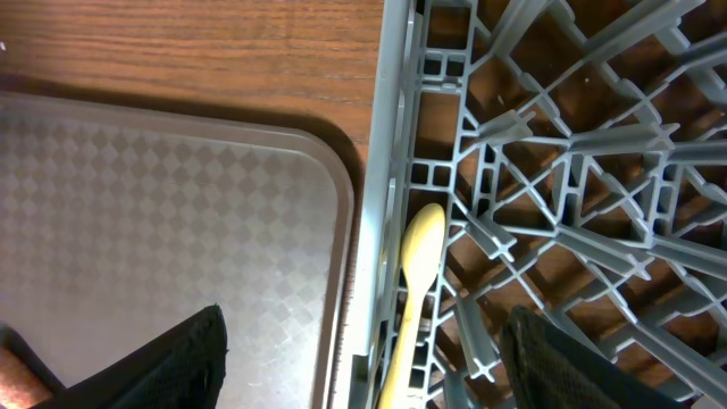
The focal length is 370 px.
In the photo, the yellow spoon at (423, 243) is found to the right of the gripper.
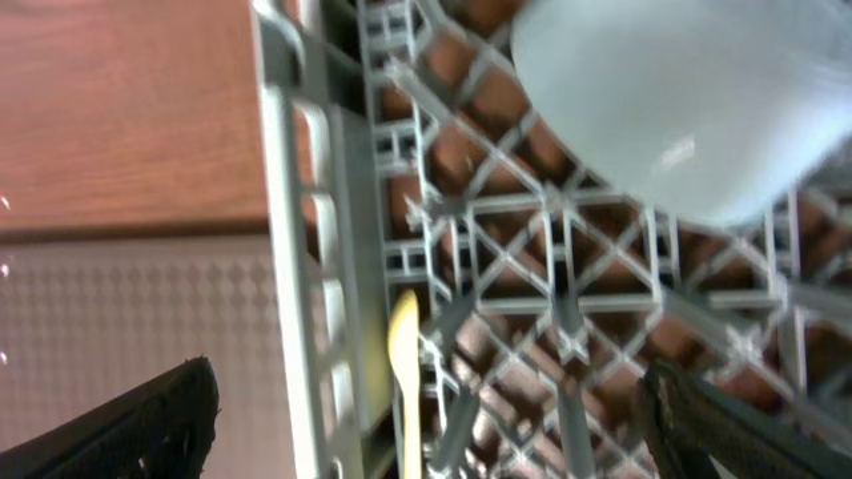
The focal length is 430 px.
In the photo, the yellow spoon at (404, 345) is found to the left of the gripper.
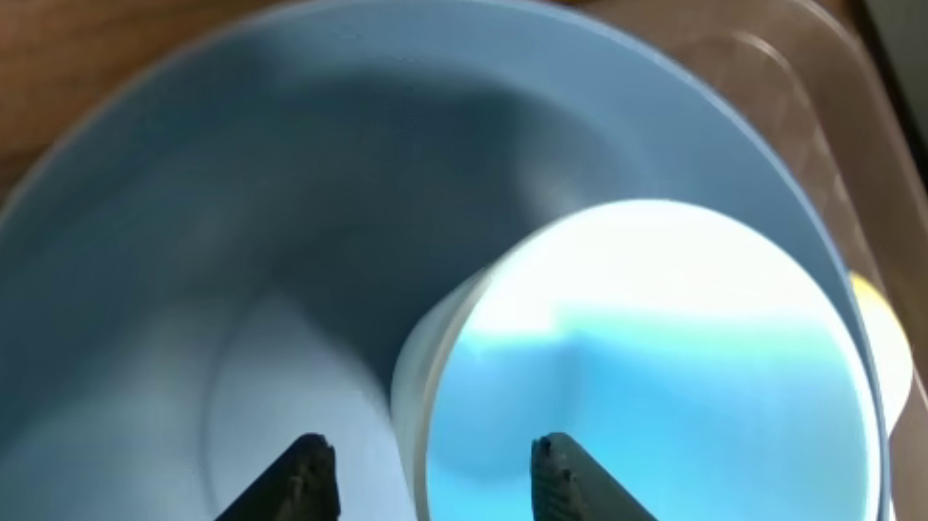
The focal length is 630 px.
In the photo, the blue plate at (228, 243) is found to the left of the gripper.
